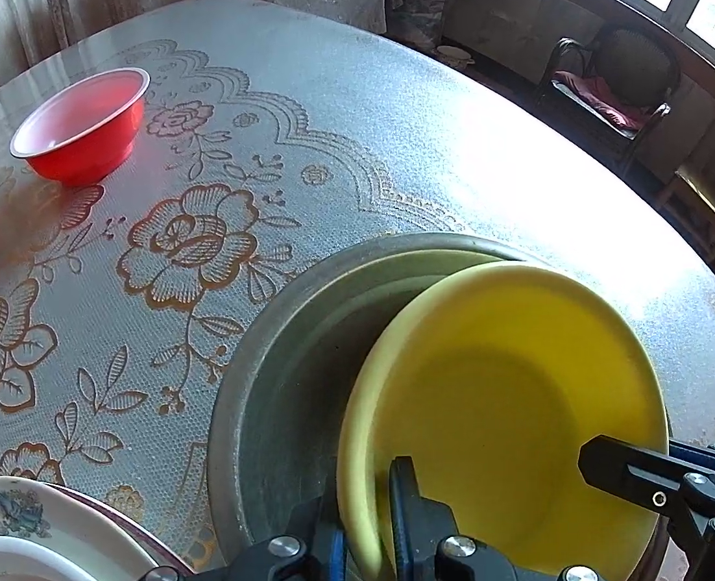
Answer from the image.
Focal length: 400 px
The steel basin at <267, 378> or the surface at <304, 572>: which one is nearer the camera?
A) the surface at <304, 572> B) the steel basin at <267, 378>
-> A
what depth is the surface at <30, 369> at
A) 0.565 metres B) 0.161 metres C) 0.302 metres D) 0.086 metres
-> B
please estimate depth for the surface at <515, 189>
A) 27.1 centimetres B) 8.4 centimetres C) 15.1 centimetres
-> A
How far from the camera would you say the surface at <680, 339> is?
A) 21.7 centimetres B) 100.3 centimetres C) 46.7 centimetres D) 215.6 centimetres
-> A
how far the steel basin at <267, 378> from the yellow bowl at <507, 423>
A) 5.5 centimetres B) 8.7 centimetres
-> B
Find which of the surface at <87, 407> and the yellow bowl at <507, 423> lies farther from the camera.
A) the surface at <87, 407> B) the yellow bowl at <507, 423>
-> A
